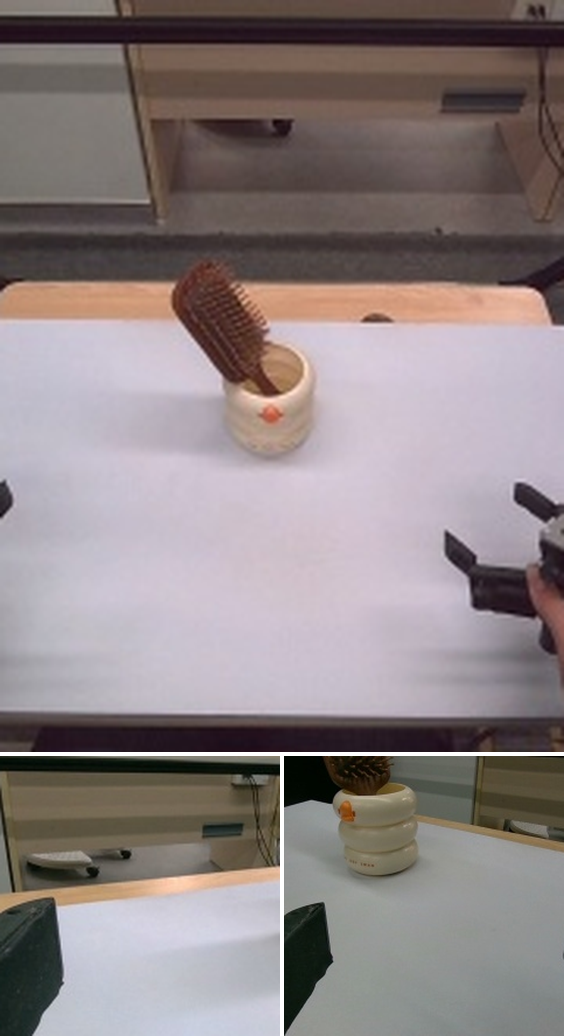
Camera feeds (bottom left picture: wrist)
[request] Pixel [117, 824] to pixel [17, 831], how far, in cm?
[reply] 37.9
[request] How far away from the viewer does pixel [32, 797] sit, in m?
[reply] 1.403
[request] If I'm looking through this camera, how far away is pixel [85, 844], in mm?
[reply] 1545
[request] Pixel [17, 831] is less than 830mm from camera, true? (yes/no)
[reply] No.
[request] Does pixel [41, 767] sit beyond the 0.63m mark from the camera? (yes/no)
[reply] Yes.
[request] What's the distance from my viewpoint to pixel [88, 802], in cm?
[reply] 146.5
